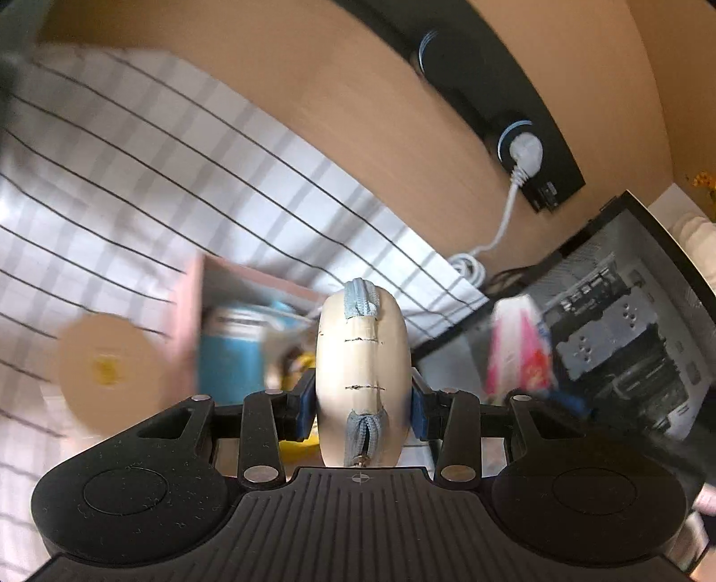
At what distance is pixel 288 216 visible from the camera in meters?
0.323

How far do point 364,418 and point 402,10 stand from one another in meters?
0.285

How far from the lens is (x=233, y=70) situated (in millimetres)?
226

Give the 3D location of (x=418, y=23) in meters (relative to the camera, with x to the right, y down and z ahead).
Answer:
(0.047, -0.218, 0.206)

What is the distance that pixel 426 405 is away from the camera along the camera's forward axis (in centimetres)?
10.6

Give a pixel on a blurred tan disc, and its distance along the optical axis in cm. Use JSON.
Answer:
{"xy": [108, 372], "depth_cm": 13.9}

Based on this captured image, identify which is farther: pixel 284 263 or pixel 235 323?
pixel 284 263

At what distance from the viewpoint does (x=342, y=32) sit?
220 millimetres

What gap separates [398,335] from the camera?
126 mm

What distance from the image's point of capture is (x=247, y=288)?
30.7cm

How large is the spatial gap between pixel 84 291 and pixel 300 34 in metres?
0.294

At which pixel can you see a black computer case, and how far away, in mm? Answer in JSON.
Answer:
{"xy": [627, 336], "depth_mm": 273}

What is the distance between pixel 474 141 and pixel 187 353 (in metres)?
0.340

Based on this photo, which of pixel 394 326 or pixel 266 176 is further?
pixel 266 176

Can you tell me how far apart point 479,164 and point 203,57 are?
0.305 metres

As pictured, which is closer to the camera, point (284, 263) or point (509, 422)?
point (509, 422)

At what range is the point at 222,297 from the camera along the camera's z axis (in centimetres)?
30.1

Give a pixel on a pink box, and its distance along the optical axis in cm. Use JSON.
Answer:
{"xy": [188, 323], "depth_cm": 23.8}

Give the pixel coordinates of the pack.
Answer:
[519, 354]

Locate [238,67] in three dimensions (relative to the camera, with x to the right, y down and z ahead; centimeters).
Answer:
(-10.5, -19.1, 22.5)

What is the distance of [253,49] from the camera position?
0.216 metres

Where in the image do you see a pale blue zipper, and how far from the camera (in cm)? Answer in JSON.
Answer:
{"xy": [365, 434], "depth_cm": 10.6}
